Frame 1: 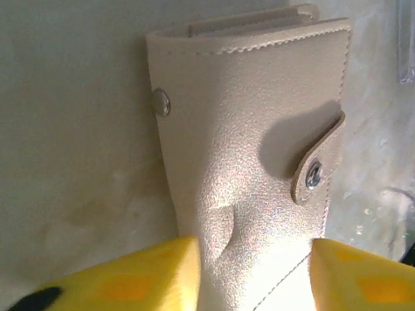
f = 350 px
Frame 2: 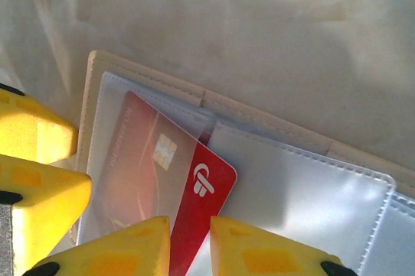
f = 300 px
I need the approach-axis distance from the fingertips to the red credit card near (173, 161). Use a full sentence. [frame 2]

The fingertips would draw level with the red credit card near (173, 161) after a forward move of 2.4 cm.

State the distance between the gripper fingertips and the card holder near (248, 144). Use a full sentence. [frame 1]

The card holder near (248, 144) is located 3.0 cm from the end effector's fingertips.

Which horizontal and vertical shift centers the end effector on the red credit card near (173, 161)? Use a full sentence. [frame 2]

Along its own axes, the gripper should go toward the red credit card near (173, 161) by 0.6 cm left and 1.0 cm up.

